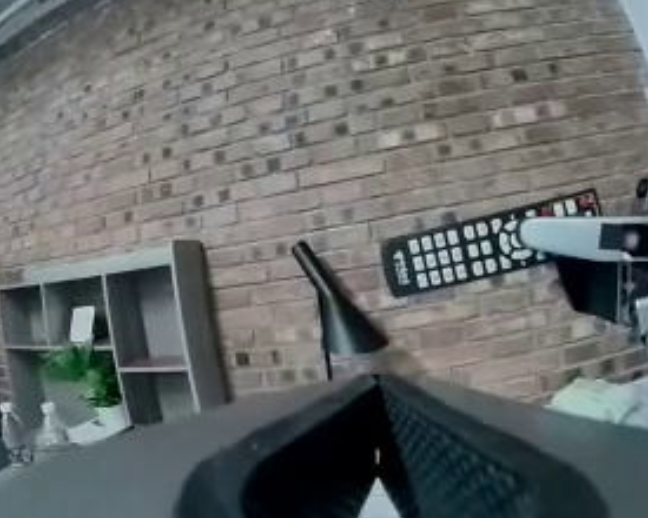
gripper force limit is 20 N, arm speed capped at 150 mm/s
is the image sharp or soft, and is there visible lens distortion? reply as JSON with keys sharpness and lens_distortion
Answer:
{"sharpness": "soft", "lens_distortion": true}
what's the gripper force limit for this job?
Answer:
20 N
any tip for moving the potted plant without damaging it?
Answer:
Grip it by the white pot and keep it upright, staying clear of the leaves.
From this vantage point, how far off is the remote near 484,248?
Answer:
257 millimetres.
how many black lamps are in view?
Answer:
just one
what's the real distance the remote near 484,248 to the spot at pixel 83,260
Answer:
1324 millimetres.
